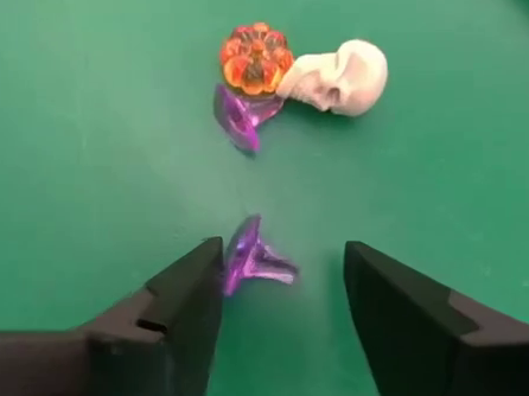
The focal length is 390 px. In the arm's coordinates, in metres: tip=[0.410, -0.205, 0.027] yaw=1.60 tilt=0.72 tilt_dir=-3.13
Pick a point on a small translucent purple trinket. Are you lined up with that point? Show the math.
Small translucent purple trinket: at (254, 260)
Where the gripper would land, going straight down: (286, 258)
Error right in the image: about -0.009 m
Error up in the image: about -0.001 m
Image right, in the arm's axes = (cos(yaw), sin(yaw)) = (cos(1.60), sin(1.60)) = (-0.029, 1.000)
Image up, in the arm's axes = (-sin(yaw), cos(yaw)) = (-1.000, -0.029)
Move = error right * image right + error up * image up = -0.009 * (-0.029, 1.000) + (-0.001) * (-1.000, -0.029) = (0.001, -0.009) m
Target = tip + move = (0.410, -0.205) + (0.001, -0.009) = (0.411, -0.214) m
Length of the move = sqrt(0.001^2 + (-0.009)^2) = 0.009 m
Lined up (within 0.02 m)? 0.009 < 0.02, so yes
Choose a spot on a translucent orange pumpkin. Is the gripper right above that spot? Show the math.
Translucent orange pumpkin: at (256, 55)
Where the gripper would land, going straight down: (286, 258)
Error right in the image: about -0.008 m
Error up in the image: about 0.064 m
Image right, in the arm's axes = (cos(yaw), sin(yaw)) = (cos(1.60), sin(1.60)) = (-0.029, 1.000)
Image up, in the arm's axes = (-sin(yaw), cos(yaw)) = (-1.000, -0.029)
Move = error right * image right + error up * image up = -0.008 * (-0.029, 1.000) + 0.064 * (-1.000, -0.029) = (-0.064, -0.010) m
Target = tip + move = (0.410, -0.205) + (-0.064, -0.010) = (0.346, -0.215) m
Length of the move = sqrt((-0.064)^2 + (-0.010)^2) = 0.065 m
Lined up (within 0.02 m)? 0.065 >= 0.02, so no
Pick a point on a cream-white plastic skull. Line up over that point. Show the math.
Cream-white plastic skull: at (343, 77)
Where the gripper would land, going straight down: (286, 258)
Error right in the image: about 0.018 m
Error up in the image: about 0.052 m
Image right, in the arm's axes = (cos(yaw), sin(yaw)) = (cos(1.60), sin(1.60)) = (-0.029, 1.000)
Image up, in the arm's axes = (-sin(yaw), cos(yaw)) = (-1.000, -0.029)
Move = error right * image right + error up * image up = 0.018 * (-0.029, 1.000) + 0.052 * (-1.000, -0.029) = (-0.053, 0.016) m
Target = tip + move = (0.410, -0.205) + (-0.053, 0.016) = (0.357, -0.189) m
Length of the move = sqrt((-0.053)^2 + 0.016^2) = 0.055 m
Lined up to begin with (within 0.02 m)? 0.055 >= 0.02, so no
